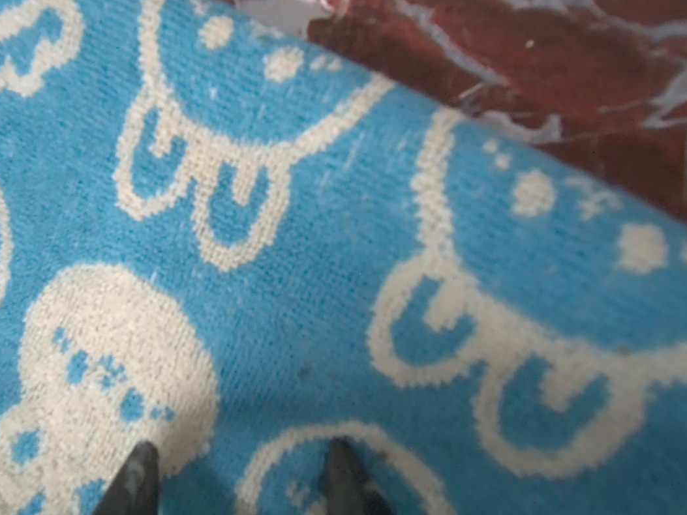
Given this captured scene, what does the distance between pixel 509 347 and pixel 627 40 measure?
0.056 m

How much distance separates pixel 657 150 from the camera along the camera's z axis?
3.68 inches

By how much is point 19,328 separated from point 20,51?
62 millimetres

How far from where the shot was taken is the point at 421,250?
0.085m

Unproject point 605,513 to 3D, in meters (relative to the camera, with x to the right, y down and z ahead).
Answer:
(0.041, 0.039, 0.090)

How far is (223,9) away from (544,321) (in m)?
0.078

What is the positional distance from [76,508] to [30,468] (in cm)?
1.4

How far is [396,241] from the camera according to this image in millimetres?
85

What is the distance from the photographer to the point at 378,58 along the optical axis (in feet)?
0.309

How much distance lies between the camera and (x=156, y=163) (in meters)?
0.086

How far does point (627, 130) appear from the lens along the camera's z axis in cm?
9.3

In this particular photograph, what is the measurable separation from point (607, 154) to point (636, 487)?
0.053 meters

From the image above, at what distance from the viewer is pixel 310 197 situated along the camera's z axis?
0.277 feet

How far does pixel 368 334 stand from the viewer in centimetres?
8.9

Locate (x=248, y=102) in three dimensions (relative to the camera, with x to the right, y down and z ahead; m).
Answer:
(-0.018, -0.028, 0.081)

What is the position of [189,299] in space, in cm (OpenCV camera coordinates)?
(-3.3, 0.9, 9.2)

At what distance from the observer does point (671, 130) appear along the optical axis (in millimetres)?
93

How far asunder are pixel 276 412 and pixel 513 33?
0.084 metres
